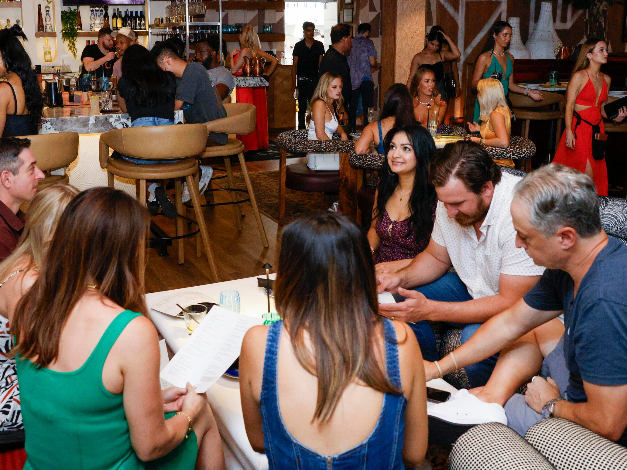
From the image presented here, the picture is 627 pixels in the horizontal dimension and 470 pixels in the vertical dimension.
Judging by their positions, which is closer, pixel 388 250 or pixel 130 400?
pixel 130 400

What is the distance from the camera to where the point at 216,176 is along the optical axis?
7437 mm

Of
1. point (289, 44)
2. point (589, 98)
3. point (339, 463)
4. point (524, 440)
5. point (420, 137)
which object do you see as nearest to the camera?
point (339, 463)

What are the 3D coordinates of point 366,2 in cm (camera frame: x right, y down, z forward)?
(92, -403, 1177)

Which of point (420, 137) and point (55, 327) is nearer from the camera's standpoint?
point (55, 327)

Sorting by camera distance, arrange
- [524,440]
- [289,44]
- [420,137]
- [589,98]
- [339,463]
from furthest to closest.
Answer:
1. [289,44]
2. [589,98]
3. [420,137]
4. [524,440]
5. [339,463]

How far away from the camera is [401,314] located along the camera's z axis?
2.37 m

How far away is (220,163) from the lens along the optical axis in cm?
846

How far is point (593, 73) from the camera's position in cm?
540

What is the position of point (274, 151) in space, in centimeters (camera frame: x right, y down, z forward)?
(-52, -112, 904)

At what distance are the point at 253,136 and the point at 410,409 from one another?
7.64 metres

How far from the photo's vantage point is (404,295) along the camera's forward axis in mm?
2392

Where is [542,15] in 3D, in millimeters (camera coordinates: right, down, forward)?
(3366, -3236, 10083)

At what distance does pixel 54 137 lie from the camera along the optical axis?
3.85 meters

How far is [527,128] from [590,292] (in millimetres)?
5901

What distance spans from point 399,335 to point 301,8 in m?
11.4

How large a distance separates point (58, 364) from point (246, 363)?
462mm

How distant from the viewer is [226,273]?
4510 mm

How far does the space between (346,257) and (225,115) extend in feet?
13.4

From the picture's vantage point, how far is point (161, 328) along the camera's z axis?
7.73 ft

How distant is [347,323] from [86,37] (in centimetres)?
943

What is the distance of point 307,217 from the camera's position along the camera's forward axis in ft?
4.65

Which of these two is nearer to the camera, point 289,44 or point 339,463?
point 339,463
